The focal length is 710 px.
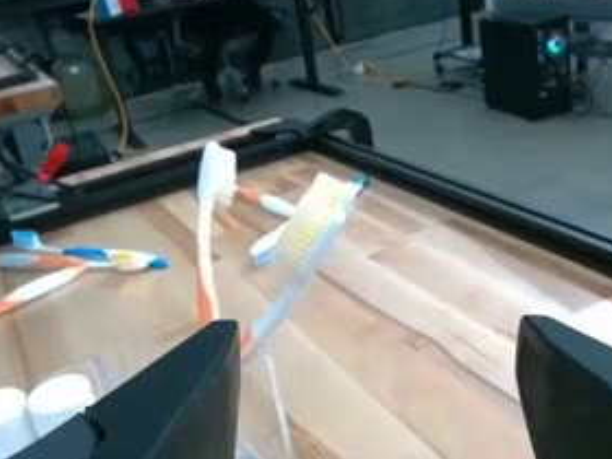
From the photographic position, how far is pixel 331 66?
521.3cm

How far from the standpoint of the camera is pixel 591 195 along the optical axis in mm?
2643

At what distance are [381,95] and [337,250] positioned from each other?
417.6cm

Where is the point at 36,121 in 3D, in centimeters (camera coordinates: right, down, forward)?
(-63.8, -25.6, 170.1)

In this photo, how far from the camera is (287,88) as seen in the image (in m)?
5.025

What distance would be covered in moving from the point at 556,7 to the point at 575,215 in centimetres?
139.5

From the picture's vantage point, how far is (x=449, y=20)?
17.458 feet

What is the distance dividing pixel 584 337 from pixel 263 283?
17.34 inches

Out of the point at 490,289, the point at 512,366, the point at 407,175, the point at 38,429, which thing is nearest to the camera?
the point at 38,429

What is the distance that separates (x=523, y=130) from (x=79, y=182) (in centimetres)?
301.9

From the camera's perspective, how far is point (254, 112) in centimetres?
451.5

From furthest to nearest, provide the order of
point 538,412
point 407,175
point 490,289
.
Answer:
point 407,175 > point 490,289 > point 538,412

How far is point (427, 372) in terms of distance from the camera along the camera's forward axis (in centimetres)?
39.5

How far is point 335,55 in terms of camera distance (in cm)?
516.3

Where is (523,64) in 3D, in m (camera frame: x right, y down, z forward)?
(1.084, -0.821, 3.514)

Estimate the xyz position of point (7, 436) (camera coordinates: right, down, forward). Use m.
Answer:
(-0.105, 0.073, 0.251)

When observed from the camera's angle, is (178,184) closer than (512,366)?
No

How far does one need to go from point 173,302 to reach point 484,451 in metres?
0.273

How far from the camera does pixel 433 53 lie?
5.100m

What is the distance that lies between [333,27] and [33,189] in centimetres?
440.1

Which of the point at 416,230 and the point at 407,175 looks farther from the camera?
the point at 407,175

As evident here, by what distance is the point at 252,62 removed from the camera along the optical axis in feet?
15.353

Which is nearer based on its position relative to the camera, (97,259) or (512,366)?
(512,366)
